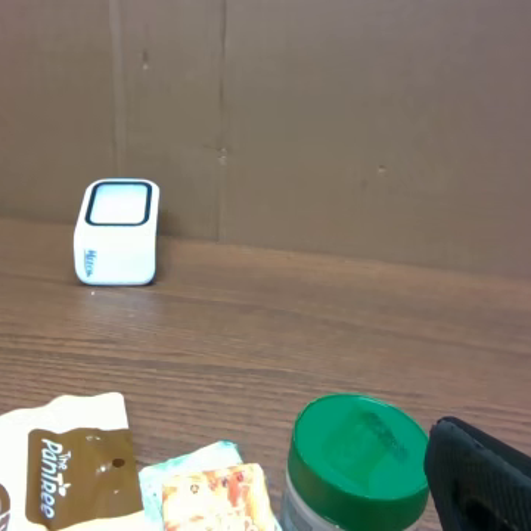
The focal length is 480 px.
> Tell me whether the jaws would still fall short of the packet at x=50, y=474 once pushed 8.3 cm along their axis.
Yes.
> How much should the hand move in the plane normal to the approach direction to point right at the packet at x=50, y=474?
8.7 cm left; 15.6 cm down.
